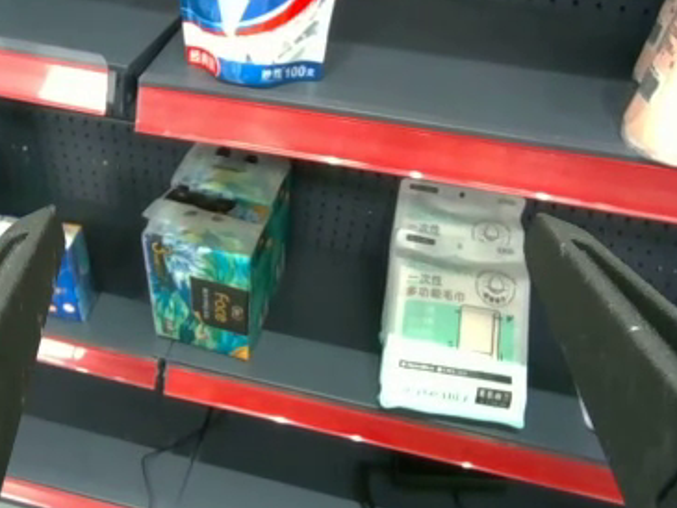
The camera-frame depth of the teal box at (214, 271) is 0.678 meters.
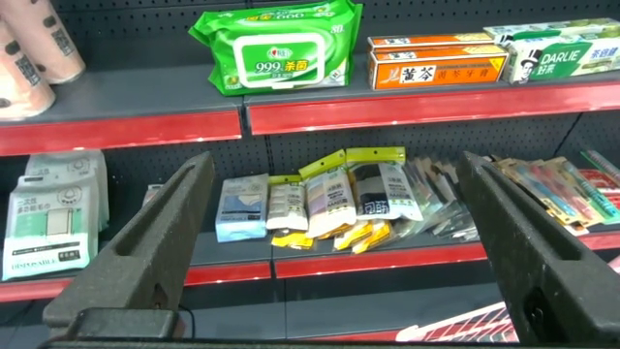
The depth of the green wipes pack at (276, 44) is 0.401 meters.
